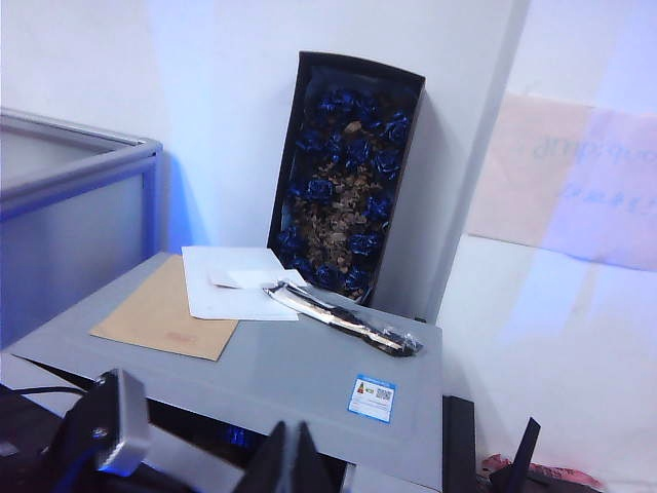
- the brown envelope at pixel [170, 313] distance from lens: 0.578 metres
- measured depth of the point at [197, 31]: 0.890 metres
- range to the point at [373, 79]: 0.818 metres
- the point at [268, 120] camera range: 0.925 metres
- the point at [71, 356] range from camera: 0.480 metres
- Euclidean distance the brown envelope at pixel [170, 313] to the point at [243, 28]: 0.569 metres
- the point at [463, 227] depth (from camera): 0.727 metres
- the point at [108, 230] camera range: 0.859 metres
